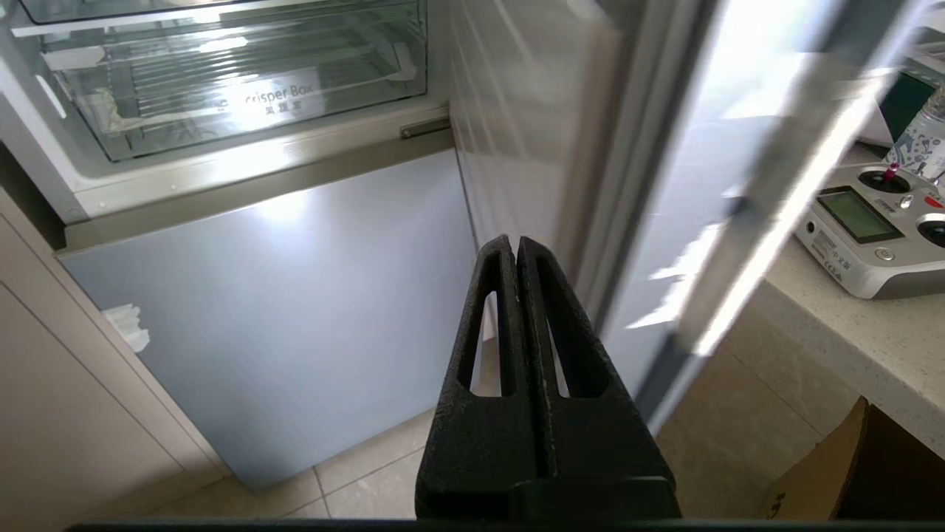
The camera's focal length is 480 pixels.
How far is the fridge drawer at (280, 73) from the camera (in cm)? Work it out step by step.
True size ≈ 44.1 cm
Opposite edges: (72, 99), (425, 55)
Size in the image = √((425 - 72)² + (99 - 55)²) = 356 px
Depth = focal length × true size / size in the image = 480 × 44.1 / 356 = 59.5 cm
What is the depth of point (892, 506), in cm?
79.8
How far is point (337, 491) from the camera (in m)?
1.123
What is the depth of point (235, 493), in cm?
110.8
